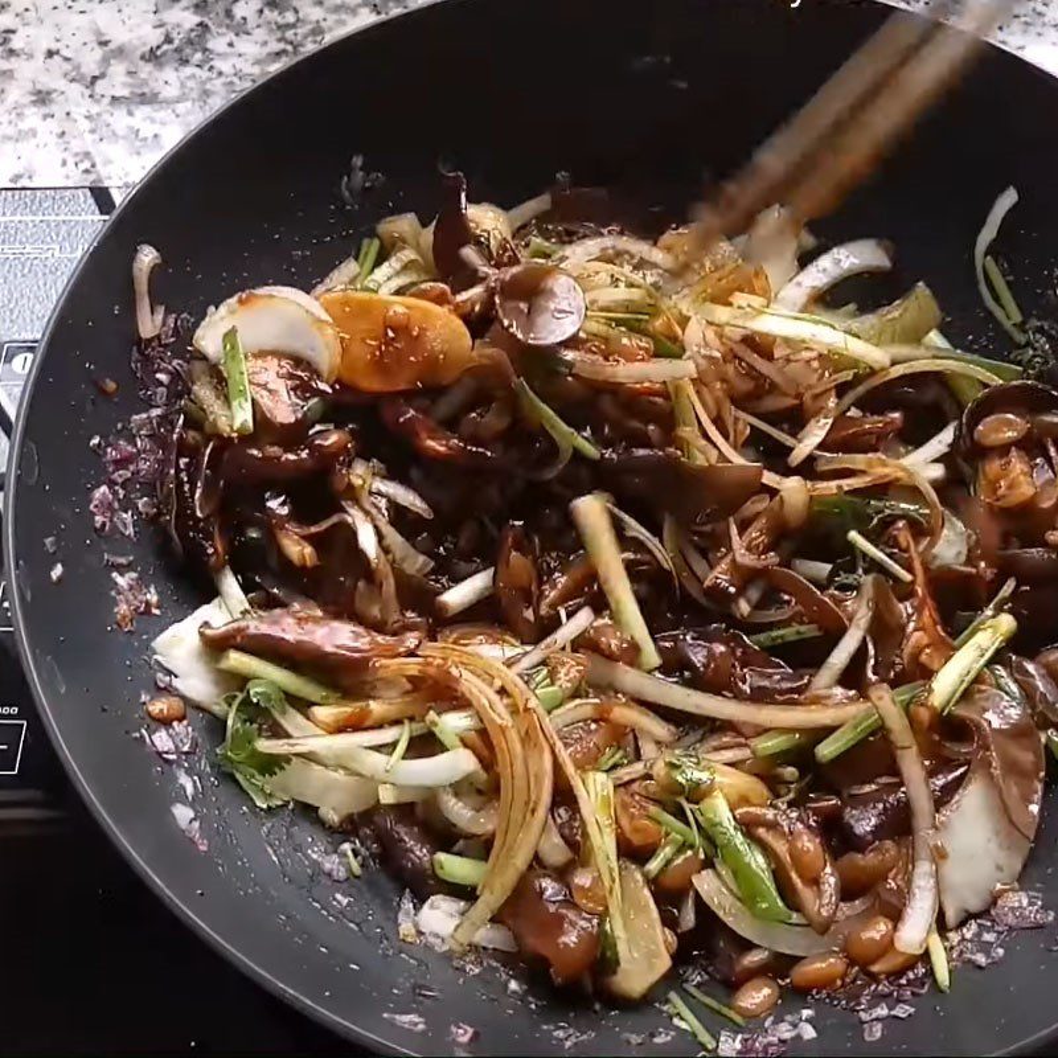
Please estimate the real-world length of the sliced white onion at (712, 701), taking its longest visible dimension. Measure in cm. Round it.
It comes to about 7 centimetres.
How much distance separates the camera from the sliced white onion at (712, 701)? Measure in cm. Round it.
About 50 centimetres.
